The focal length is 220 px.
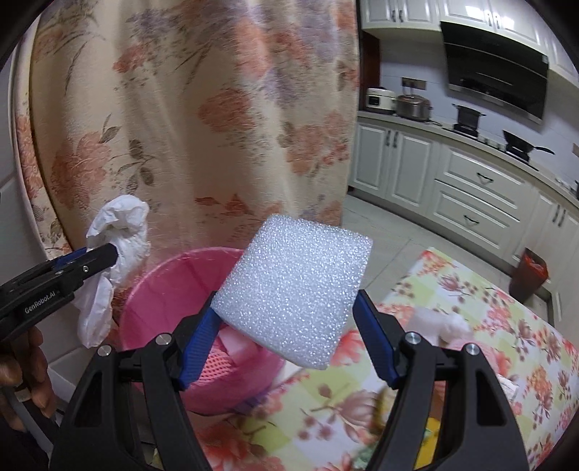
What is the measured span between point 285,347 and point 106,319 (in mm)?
147

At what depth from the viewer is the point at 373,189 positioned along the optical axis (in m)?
1.785

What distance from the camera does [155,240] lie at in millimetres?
318

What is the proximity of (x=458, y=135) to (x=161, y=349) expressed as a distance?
1664 mm

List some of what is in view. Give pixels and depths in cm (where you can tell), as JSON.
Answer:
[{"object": "small dark bin", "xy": [530, 275]}, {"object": "floral cloth", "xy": [490, 341]}, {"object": "white foam block", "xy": [293, 286], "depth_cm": 9.7}]

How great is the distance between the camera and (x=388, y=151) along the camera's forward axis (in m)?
1.519

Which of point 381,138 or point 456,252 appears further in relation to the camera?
point 381,138

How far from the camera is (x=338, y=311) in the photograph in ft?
0.294

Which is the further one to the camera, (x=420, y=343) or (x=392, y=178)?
(x=392, y=178)

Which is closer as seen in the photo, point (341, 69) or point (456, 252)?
point (341, 69)

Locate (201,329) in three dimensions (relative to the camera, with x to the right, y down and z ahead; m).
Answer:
(-0.036, 0.038, 0.082)

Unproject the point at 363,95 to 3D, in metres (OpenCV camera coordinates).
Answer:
(0.715, -1.360, 1.724)

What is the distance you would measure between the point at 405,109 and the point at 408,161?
0.433 meters

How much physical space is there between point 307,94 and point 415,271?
0.404 m

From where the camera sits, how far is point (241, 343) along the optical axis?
1.189 feet

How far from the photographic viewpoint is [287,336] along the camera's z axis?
86 millimetres

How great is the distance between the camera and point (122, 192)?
243mm

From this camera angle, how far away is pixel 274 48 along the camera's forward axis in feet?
0.906
